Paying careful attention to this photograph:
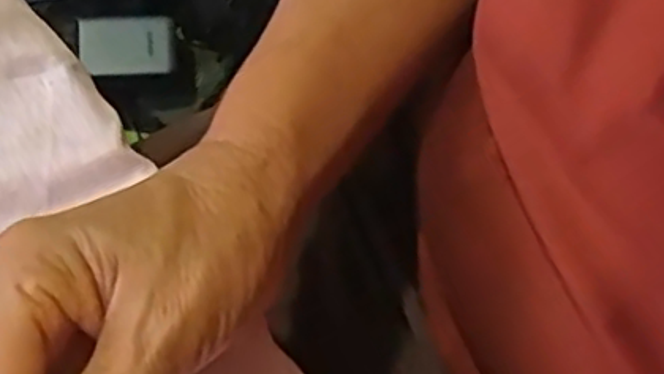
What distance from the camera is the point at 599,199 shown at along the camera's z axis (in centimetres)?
28.1

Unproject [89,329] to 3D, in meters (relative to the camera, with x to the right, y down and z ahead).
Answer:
(-0.071, 0.041, 0.260)

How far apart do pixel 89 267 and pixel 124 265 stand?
10 millimetres

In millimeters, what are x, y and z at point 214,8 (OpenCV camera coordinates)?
(-94, -142, 697)

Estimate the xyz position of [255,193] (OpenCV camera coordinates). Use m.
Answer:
(-0.024, 0.002, 0.280)

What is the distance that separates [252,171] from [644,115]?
4.54 inches

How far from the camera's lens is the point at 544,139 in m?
0.288

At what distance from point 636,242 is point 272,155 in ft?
0.365

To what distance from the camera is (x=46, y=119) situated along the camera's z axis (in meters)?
0.329

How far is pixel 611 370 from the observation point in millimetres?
297

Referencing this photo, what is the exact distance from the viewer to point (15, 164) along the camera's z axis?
1.059ft

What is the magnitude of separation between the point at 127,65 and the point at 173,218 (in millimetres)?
413

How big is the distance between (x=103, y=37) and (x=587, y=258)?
0.459m

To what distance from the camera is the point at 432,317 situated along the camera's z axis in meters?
0.398

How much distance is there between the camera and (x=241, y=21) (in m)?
0.710

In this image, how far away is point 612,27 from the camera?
0.839 feet

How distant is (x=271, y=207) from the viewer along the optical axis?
0.926ft
